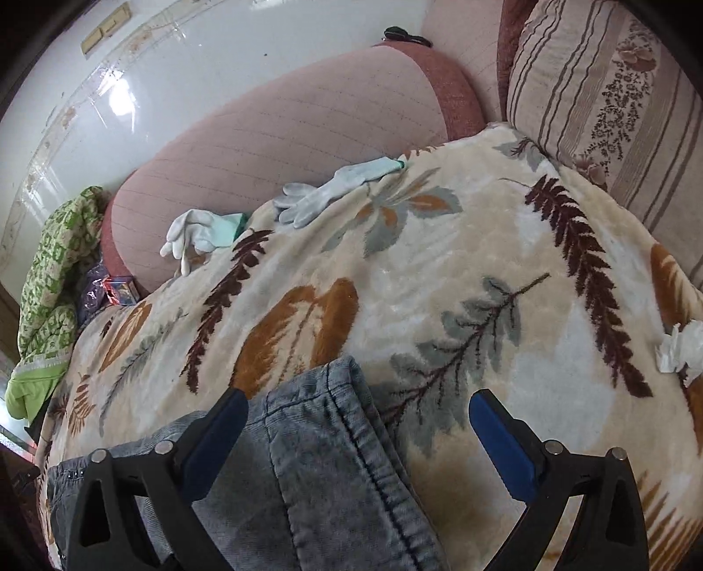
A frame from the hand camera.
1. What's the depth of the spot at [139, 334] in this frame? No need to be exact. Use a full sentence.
Along the camera's viewing axis, the spot at [139, 334] is 32 centimeters out.
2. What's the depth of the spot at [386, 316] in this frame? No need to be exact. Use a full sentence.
Along the camera's viewing axis, the spot at [386, 316] is 20 centimeters out.
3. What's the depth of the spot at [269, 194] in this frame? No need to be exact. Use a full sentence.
Along the camera's viewing axis, the spot at [269, 194] is 37 centimeters out.
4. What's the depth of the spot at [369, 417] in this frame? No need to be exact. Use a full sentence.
Along the camera's viewing axis, the spot at [369, 417] is 15 centimeters out.
